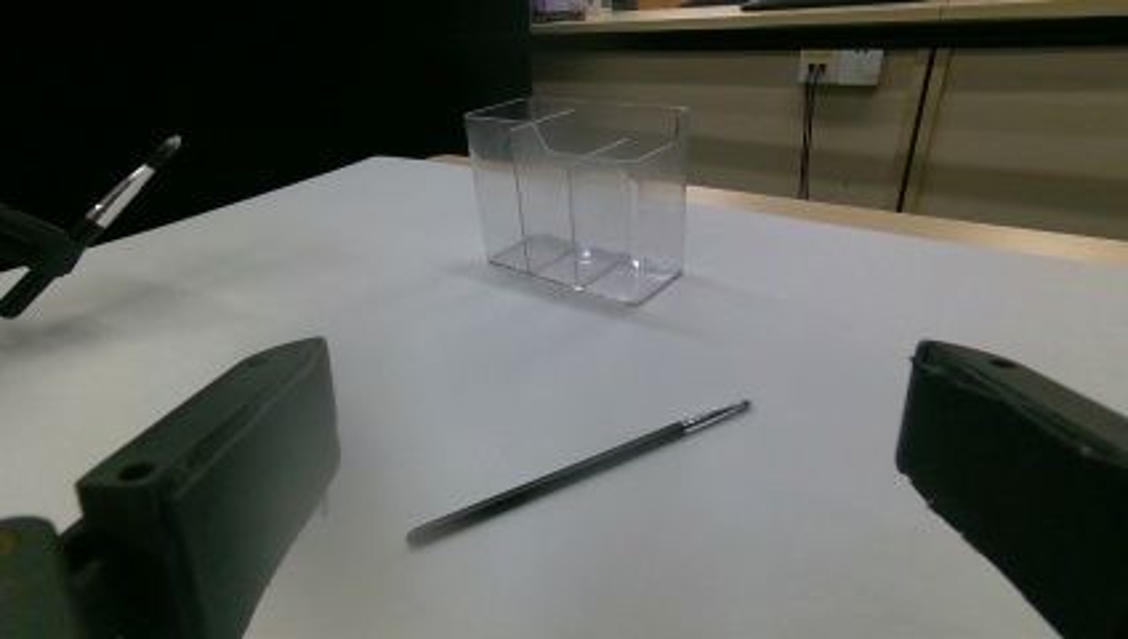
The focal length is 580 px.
**If the only one of the thin brush at pixel (573,472) and the held brush at pixel (126,187) left unmoved is the one nearest the lens, is the held brush at pixel (126,187) left unmoved?**
No.

**If you traced a finger across the picture starting from its right side, would it hit the thin brush at pixel (573,472) after the held brush at pixel (126,187)?**
No.

**If the held brush at pixel (126,187) were pushed directly toward the centre of the photo, which way would it move in the image, right or left?**
Right.

**Does the held brush at pixel (126,187) fail to be farther from the camera than the thin brush at pixel (573,472)?**
No.

